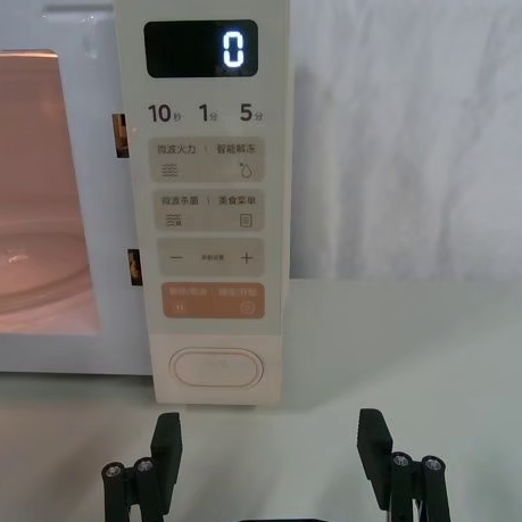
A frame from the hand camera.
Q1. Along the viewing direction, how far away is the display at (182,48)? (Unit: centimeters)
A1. 20.8 centimeters.

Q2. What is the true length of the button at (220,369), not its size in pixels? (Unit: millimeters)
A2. 56 millimeters.

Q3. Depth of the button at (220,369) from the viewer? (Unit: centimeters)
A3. 27.6 centimeters.

